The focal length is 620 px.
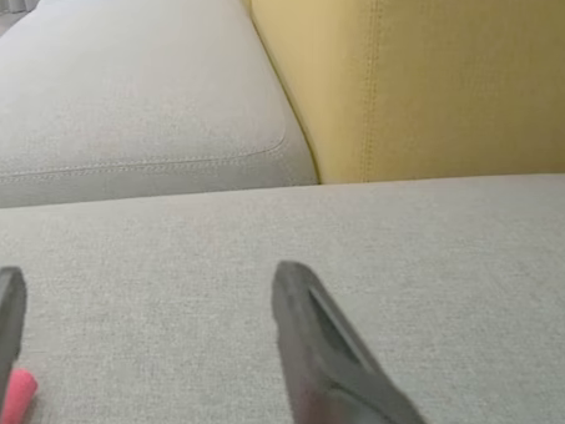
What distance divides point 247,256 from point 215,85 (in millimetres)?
468

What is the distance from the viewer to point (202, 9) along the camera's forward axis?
50.01 inches

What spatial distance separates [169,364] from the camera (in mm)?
306

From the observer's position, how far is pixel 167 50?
0.975 meters

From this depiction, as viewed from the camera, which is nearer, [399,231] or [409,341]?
[409,341]

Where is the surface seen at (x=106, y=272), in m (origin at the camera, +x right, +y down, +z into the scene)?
(-0.111, 0.039, 0.378)

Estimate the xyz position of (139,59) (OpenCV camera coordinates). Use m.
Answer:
(-0.216, -0.233, 0.915)

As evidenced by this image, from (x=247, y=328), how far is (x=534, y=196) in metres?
0.274

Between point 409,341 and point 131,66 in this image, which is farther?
point 131,66

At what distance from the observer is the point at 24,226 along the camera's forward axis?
1.468ft

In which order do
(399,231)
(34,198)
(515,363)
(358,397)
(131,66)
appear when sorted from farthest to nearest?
(131,66)
(34,198)
(399,231)
(515,363)
(358,397)

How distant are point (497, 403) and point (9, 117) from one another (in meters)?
0.636

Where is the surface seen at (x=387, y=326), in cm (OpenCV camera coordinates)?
(5.3, 6.1, 34.2)

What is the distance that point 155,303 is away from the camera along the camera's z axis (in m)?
0.349

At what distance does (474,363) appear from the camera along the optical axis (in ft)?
1.053

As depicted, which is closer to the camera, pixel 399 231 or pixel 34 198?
pixel 399 231

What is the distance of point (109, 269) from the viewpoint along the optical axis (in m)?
0.381

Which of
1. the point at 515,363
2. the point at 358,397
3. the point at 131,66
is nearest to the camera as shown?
the point at 358,397

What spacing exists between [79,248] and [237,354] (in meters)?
0.157

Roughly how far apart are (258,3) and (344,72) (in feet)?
2.418

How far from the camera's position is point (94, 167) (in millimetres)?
655

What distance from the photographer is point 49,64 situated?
908mm

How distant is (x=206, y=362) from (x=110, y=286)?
0.302 feet
